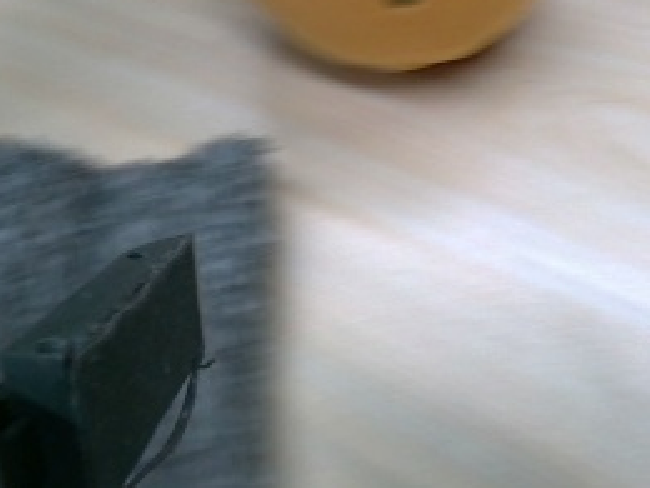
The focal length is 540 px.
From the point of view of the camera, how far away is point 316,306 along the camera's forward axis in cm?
15.1

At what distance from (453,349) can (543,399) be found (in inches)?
0.97

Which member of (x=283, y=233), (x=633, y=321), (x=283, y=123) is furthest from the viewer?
(x=283, y=123)

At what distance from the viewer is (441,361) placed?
0.14 metres

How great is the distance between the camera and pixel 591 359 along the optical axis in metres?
0.13

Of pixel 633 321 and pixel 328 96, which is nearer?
pixel 633 321

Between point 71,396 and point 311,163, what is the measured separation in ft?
0.41

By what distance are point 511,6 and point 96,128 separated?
0.488 feet

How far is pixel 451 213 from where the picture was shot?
15.9 cm

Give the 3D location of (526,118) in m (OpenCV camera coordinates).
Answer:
(0.067, -0.042, 0.173)

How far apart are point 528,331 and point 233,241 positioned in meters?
0.09

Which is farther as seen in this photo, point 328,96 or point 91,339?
point 328,96

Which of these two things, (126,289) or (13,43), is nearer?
(126,289)

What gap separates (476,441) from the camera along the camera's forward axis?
12.5 centimetres

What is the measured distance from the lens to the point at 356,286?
0.498ft

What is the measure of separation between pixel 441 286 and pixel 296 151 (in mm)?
68

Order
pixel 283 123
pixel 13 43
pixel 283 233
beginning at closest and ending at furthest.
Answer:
pixel 283 233 < pixel 283 123 < pixel 13 43

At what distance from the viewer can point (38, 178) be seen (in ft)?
0.58

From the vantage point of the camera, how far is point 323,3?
0.16m

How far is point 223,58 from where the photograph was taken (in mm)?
213

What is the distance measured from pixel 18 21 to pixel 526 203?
230 mm

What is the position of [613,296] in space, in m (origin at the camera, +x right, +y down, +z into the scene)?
(0.077, 0.014, 0.138)

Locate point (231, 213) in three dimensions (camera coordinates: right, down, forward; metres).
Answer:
(-0.027, -0.009, 0.164)
